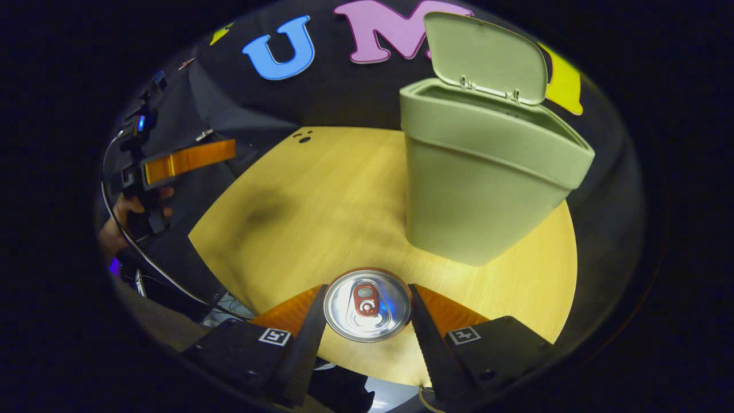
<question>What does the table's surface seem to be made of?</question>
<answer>It seems to be made of light-coloured wood or a wood-effect laminate.</answer>
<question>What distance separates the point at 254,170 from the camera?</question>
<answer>48.6 cm.</answer>
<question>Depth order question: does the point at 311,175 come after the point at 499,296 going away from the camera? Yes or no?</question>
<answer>Yes.</answer>
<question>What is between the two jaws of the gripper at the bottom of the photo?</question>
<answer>A drink can with a red pull tab is between the jaws.</answer>
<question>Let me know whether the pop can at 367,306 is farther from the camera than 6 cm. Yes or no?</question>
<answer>Yes.</answer>
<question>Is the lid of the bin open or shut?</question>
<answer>Open</answer>
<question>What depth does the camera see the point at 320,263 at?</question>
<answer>26.0 cm.</answer>
